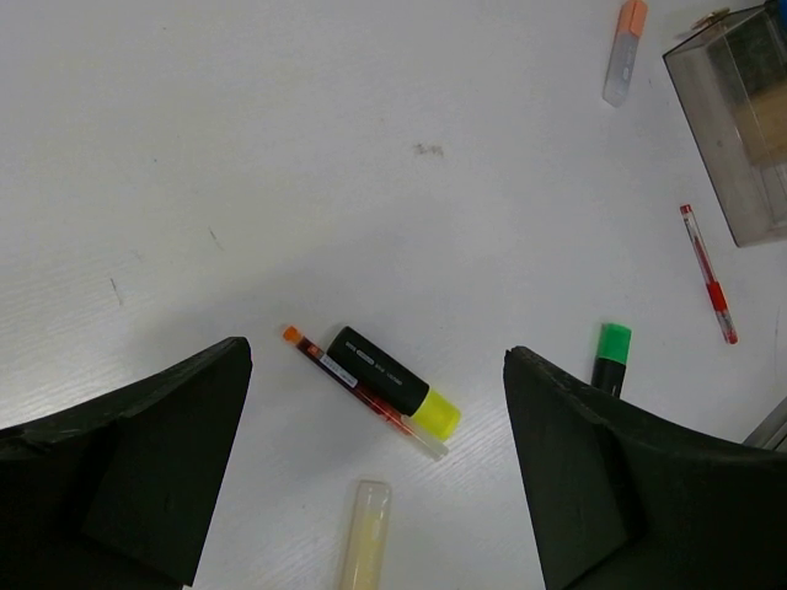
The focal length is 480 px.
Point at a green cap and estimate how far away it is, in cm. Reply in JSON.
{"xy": [616, 337], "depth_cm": 41.4}
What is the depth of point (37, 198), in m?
0.270
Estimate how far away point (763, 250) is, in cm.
53.9
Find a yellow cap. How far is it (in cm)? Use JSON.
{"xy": [438, 414], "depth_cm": 33.7}
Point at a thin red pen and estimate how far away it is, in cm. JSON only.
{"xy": [715, 288], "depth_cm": 48.7}
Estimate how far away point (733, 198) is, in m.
0.526
